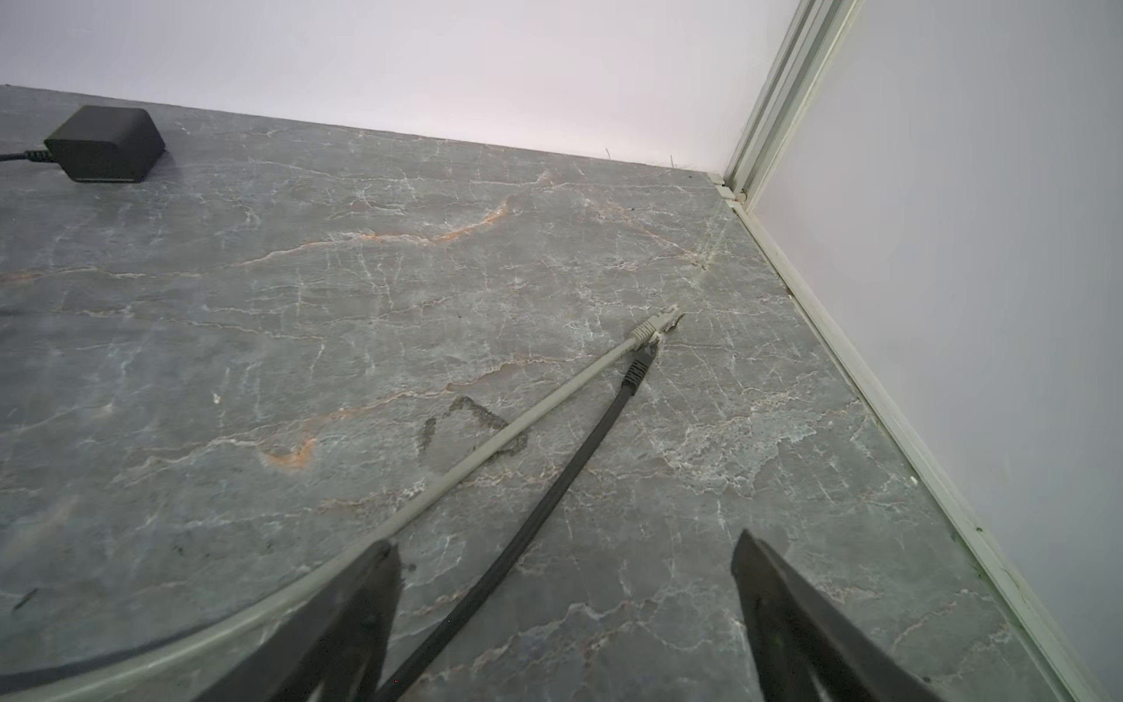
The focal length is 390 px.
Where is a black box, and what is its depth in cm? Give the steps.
Pixel: (107, 144)
Opposite edges: (104, 181), (105, 106)
Apparent size = √((105 - 104)² + (181 - 106)²) = 75 px
True size ≈ 5.0 cm
Distance = focal length · true size / apparent size = 390 · 5.0 / 75 = 26.0 cm
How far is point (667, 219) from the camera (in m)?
0.347
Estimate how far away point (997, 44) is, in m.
0.249
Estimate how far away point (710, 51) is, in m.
0.386
